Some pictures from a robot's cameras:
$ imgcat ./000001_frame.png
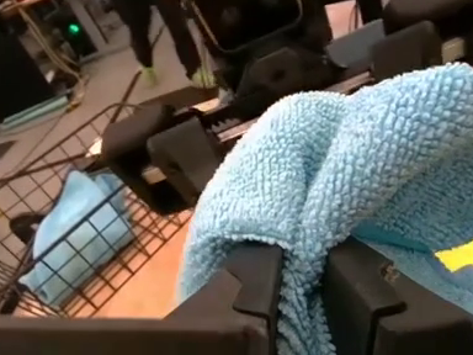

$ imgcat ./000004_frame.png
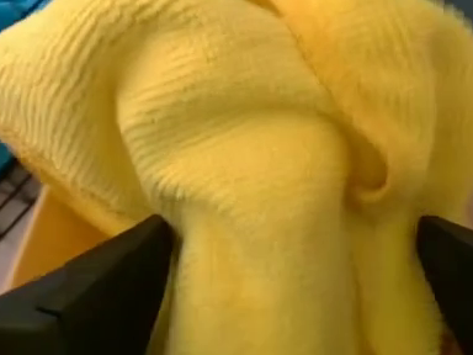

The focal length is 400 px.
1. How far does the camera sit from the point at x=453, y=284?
About 9.0 cm.
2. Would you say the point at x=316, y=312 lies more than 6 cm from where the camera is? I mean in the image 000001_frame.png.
Yes.
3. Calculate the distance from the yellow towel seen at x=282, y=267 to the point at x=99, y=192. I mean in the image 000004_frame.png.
5.1 cm
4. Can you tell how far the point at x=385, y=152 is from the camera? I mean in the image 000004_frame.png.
Looks like 8.8 cm.
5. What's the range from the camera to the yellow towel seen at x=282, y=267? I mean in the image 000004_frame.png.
Roughly 7.9 cm from the viewpoint.
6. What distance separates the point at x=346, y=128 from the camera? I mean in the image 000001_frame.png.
The camera is 9.1 cm from the point at x=346, y=128.
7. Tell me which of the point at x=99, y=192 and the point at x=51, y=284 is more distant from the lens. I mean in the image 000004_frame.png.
The point at x=99, y=192 is farther.
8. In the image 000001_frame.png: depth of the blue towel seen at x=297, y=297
That's 8.1 cm.
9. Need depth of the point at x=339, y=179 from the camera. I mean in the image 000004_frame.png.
The point at x=339, y=179 sits about 8.7 cm away.
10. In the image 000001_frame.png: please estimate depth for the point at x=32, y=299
55.2 cm, roughly.
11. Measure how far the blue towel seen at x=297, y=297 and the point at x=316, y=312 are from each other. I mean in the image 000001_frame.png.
It's about 0.8 cm.
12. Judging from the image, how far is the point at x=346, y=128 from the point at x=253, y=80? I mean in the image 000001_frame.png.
approx 11.7 cm
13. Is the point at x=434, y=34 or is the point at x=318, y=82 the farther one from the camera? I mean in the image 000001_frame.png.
The point at x=318, y=82 is the more distant one.
